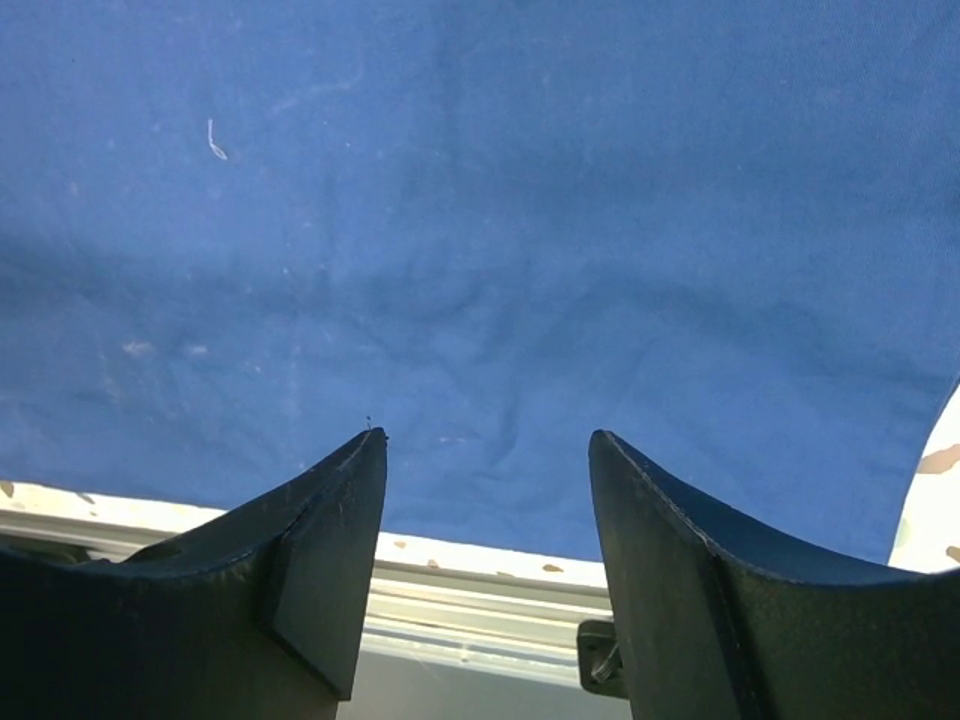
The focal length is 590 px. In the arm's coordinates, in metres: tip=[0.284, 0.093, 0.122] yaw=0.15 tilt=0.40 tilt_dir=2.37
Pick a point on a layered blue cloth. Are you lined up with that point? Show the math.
Layered blue cloth: at (498, 228)
Spot straight below the gripper: (556, 273)
Gap right in the picture ≈ -0.024 m
Gap up in the picture ≈ 0.017 m
Picture right, in the arm's axes = (cos(yaw), sin(yaw)) = (cos(0.15), sin(0.15)) = (0.989, 0.149)
Picture up, in the arm's axes = (-sin(yaw), cos(yaw)) = (-0.149, 0.989)
Move = gap right * picture right + gap up * picture up = -0.024 * (0.989, 0.149) + 0.017 * (-0.149, 0.989) = (-0.026, 0.013) m
Goal = tip + move = (0.284, 0.093) + (-0.026, 0.013) = (0.258, 0.106) m
Distance to move = sqrt((-0.026)^2 + 0.013^2) = 0.029 m
Lined up (within 0.02 m)? 0.029 >= 0.02, so no
